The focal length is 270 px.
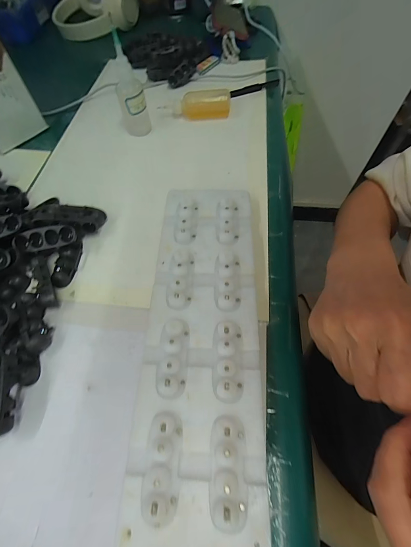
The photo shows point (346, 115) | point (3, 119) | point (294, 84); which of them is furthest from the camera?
point (346, 115)

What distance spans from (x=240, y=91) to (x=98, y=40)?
15.05 inches

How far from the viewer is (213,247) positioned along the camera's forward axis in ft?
0.923

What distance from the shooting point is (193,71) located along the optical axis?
46.6 cm

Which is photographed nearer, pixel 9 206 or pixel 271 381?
pixel 271 381

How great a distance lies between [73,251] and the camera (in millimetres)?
294

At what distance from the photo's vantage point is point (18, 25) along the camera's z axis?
54.0 cm

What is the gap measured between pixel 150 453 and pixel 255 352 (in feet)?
0.357

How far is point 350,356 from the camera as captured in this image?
0.597 feet

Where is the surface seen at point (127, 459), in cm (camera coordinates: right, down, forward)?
(-5.8, 13.6, 20.1)

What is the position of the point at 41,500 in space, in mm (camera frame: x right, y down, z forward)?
(-122, 168, 202)

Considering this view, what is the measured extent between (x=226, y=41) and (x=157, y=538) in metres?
0.702

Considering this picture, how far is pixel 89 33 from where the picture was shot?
21.76 inches

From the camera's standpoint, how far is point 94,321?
265mm

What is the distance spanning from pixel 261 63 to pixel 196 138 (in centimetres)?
23.1

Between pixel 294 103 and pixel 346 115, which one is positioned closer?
pixel 294 103

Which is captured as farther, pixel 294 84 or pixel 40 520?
pixel 294 84

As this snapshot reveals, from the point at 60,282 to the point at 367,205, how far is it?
0.344 meters

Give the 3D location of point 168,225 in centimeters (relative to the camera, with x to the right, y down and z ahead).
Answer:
(-4.2, -5.5, 29.7)

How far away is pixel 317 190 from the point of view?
121.1 cm

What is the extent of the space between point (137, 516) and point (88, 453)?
0.060m

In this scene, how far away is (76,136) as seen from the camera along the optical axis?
0.397 meters

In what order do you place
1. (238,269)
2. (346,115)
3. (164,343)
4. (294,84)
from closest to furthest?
1. (164,343)
2. (238,269)
3. (294,84)
4. (346,115)
